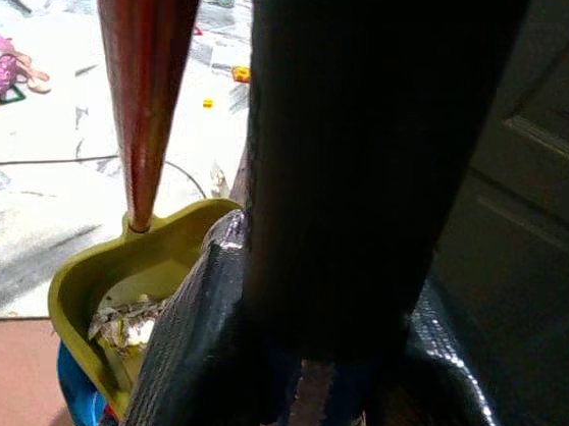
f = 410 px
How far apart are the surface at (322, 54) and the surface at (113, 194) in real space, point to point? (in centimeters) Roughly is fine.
105 centimeters
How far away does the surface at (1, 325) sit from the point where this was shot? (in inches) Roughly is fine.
30 inches
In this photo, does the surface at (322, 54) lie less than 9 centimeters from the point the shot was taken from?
yes
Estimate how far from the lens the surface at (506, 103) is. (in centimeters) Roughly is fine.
49 centimeters
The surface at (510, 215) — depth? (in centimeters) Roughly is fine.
57 centimeters
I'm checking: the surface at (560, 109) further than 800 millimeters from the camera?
no
